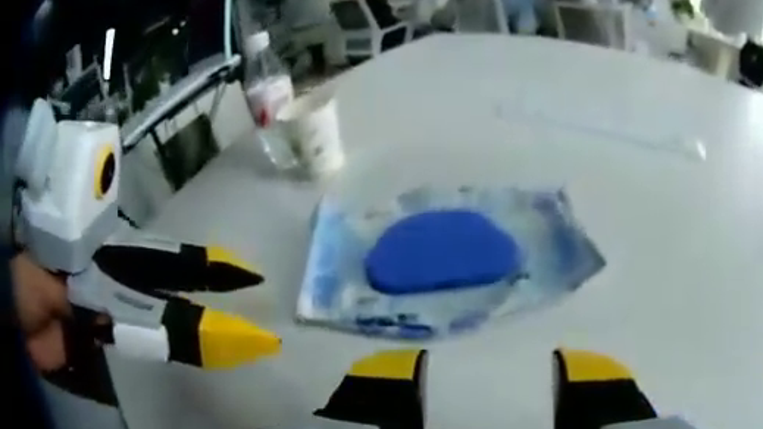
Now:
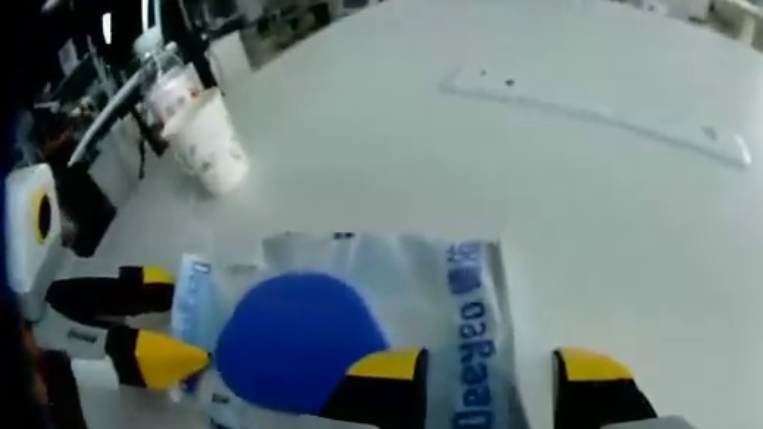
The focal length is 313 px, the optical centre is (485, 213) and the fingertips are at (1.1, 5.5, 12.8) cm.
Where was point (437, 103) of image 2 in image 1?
[480, 122]
